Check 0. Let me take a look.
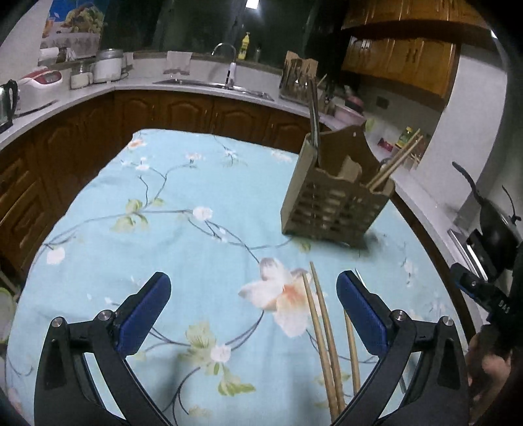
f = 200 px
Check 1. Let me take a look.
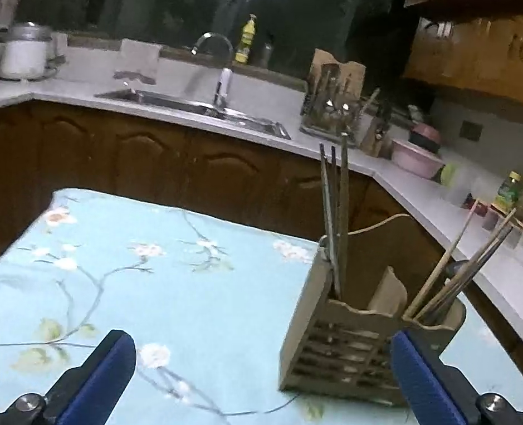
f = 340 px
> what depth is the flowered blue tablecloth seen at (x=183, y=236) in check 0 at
10.2 inches
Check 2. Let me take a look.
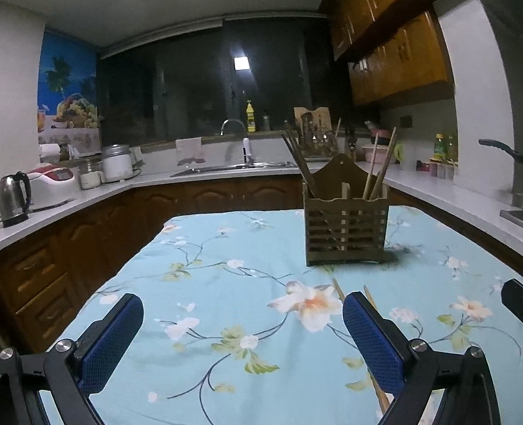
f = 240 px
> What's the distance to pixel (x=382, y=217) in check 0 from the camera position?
17.8 inches
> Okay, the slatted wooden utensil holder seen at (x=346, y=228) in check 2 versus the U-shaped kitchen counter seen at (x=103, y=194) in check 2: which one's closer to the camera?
the slatted wooden utensil holder
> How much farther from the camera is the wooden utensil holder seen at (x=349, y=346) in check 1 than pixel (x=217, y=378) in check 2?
3.6 inches
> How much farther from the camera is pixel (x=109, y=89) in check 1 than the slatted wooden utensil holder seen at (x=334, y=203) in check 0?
47.5 inches
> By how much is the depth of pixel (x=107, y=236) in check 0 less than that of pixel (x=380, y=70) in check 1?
62.9 inches
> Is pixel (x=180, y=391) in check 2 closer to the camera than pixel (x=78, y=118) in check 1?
yes
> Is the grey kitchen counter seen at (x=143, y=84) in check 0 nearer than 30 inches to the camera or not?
no
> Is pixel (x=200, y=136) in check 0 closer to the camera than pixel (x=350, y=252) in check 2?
no
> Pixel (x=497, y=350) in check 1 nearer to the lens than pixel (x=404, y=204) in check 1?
yes
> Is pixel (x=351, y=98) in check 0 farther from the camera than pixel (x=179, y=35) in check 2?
no
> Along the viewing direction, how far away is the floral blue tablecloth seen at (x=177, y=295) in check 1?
15.6 inches
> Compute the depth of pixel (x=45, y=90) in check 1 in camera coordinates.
46.7 inches
